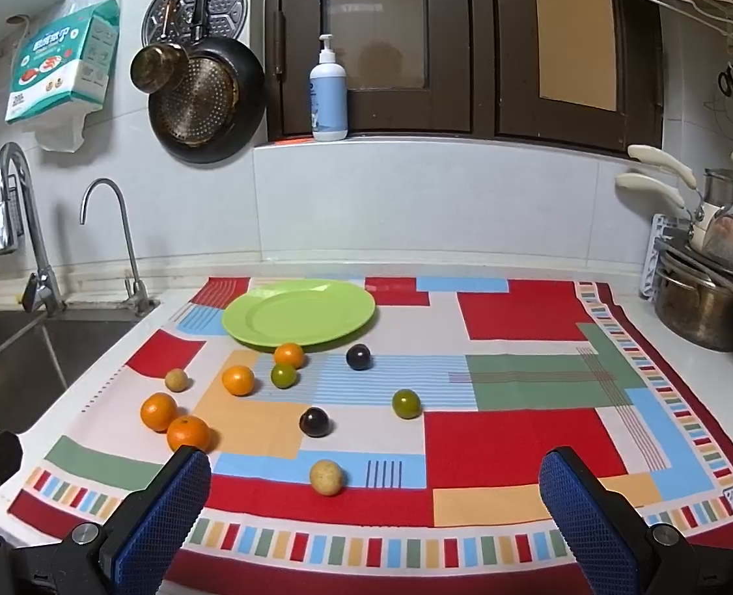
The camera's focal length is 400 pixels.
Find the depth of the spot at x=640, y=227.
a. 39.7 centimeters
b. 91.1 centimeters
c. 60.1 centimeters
c
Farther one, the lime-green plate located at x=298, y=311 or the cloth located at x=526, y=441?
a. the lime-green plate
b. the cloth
a
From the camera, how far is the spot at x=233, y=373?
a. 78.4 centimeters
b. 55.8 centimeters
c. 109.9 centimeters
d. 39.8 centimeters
d
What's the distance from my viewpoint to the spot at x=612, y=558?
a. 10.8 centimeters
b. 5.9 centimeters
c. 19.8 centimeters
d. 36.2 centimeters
b
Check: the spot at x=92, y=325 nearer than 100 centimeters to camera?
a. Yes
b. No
a
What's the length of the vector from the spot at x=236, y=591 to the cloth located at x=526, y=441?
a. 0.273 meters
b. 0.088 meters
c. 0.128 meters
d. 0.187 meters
a
